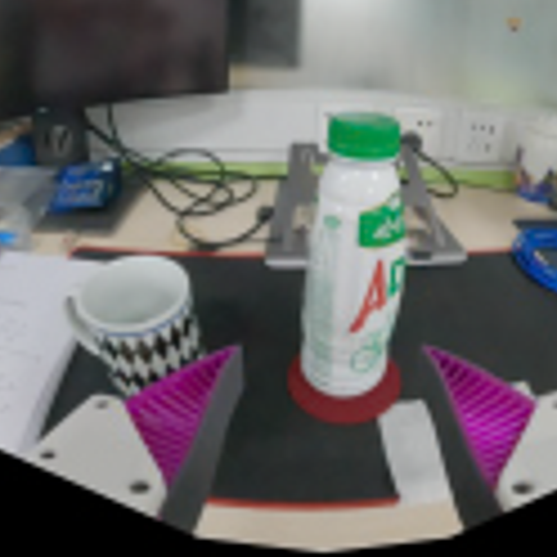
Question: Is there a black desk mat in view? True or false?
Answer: True

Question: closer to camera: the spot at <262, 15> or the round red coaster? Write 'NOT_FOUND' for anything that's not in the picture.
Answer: The round red coaster

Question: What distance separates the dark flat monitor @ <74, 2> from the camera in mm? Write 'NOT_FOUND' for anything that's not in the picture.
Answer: 418 millimetres

